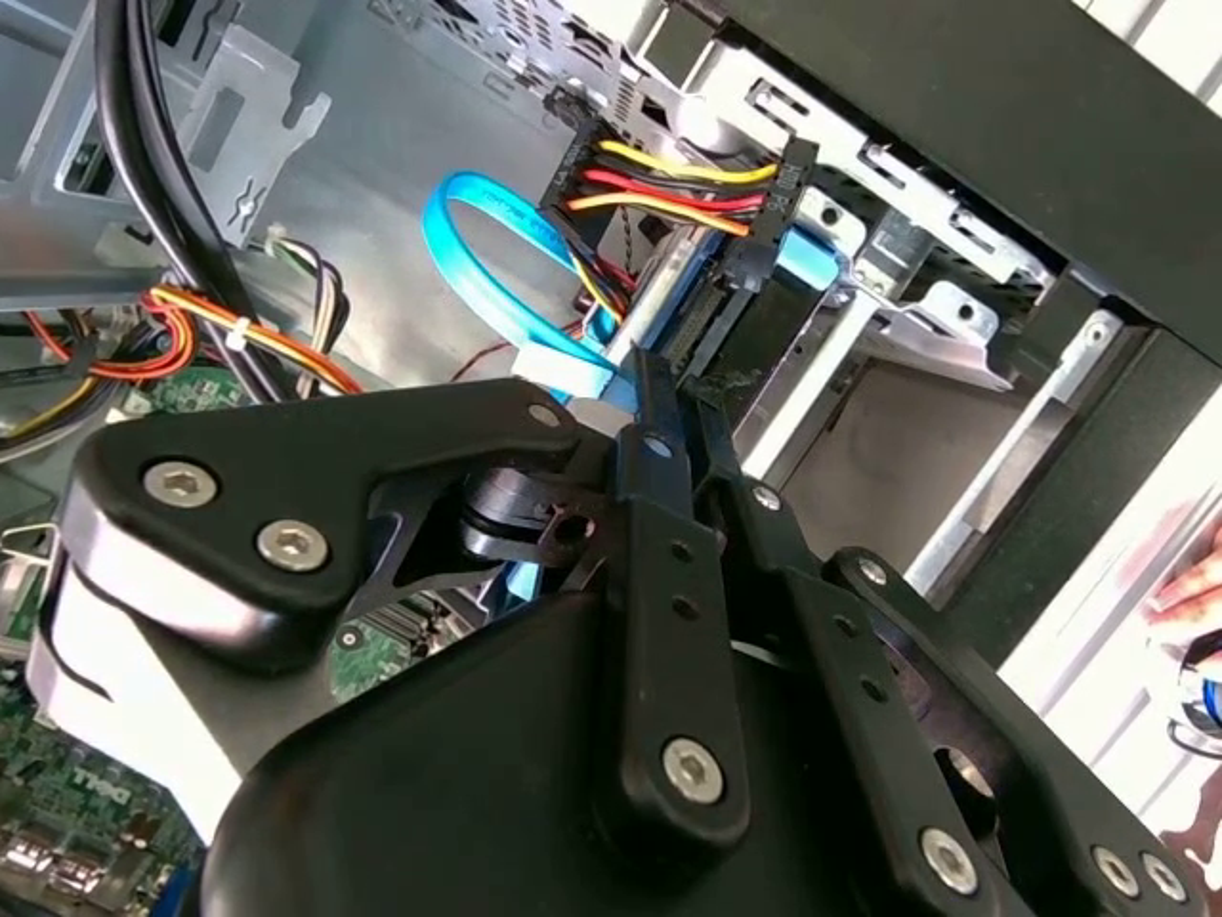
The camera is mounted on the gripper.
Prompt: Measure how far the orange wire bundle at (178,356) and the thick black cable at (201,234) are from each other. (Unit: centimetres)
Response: around 8 cm

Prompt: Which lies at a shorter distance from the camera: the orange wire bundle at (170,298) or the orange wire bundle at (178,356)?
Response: the orange wire bundle at (170,298)

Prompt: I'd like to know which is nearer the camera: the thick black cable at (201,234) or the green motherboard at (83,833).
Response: the thick black cable

